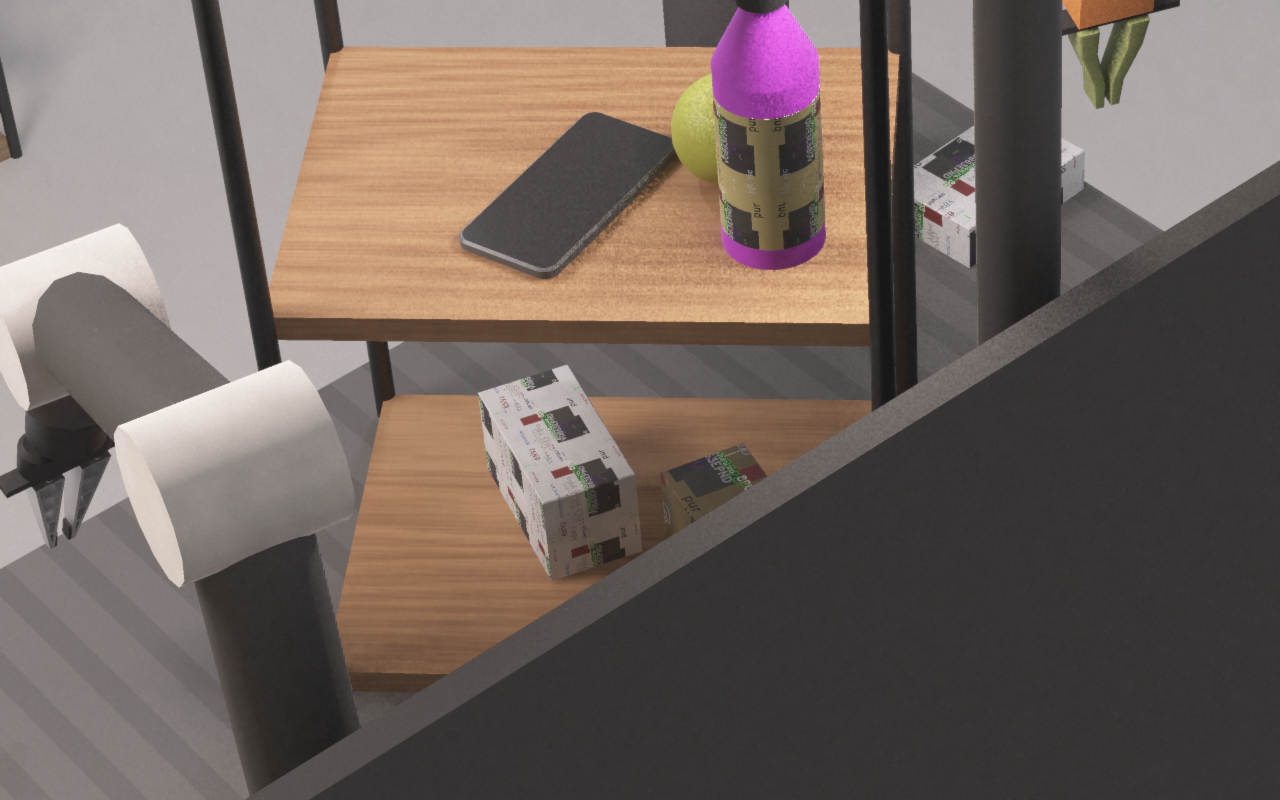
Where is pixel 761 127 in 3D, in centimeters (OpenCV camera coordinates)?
(6.9, -15.5, 204.2)

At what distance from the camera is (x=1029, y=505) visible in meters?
1.891

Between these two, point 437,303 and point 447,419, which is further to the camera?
point 447,419

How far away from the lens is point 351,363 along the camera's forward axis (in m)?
3.932

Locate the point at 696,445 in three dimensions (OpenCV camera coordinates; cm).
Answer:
(3.9, 3.1, 244.7)

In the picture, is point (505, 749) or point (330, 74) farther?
point (330, 74)

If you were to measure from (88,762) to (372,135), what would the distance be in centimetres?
44.0

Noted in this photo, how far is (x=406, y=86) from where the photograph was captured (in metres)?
2.271

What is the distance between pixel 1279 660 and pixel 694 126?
47.7 cm

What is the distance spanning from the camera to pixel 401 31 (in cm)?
439.2

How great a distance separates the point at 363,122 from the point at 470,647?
1.139ft

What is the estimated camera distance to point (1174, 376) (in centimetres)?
192.1

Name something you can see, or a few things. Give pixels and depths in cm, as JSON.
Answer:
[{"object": "phone", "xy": [568, 195], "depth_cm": 216.4}]

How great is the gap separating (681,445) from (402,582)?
8.72 inches

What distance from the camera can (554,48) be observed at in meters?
2.291

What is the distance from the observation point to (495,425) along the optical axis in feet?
7.790

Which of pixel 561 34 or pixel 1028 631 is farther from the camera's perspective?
pixel 561 34

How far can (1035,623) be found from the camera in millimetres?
1955
